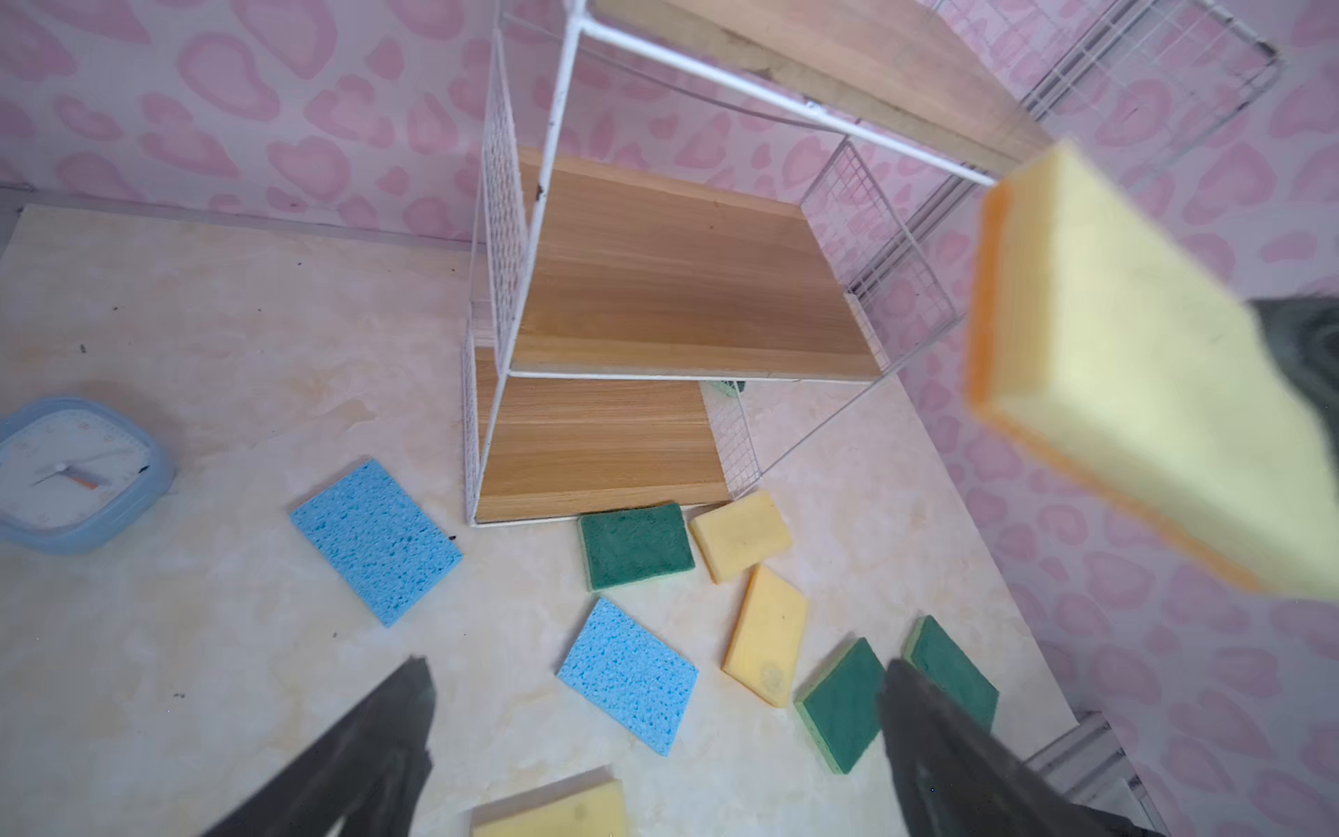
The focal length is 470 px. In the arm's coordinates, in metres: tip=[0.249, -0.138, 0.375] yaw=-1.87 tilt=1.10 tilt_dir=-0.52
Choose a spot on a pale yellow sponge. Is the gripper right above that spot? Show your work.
Pale yellow sponge: at (1130, 377)
Spot straight below the gripper: (475, 729)
Offset right in the picture ≈ 0.085 m
Offset up in the picture ≈ 0.051 m
Picture right, in the arm's axes = (cos(yaw), sin(yaw)) = (cos(-1.87), sin(-1.87)) = (-0.295, -0.956)
Picture up, in the arm's axes = (-sin(yaw), cos(yaw)) = (0.956, -0.295)
Move = offset right * picture right + offset up * picture up = 0.085 * (-0.295, -0.956) + 0.051 * (0.956, -0.295) = (0.024, -0.096) m
Target = tip + move = (0.249, -0.138) + (0.024, -0.096) = (0.273, -0.234) m
Length of the move = sqrt(0.024^2 + (-0.096)^2) = 0.099 m
Lined up (within 0.02 m)? 0.099 >= 0.02, so no
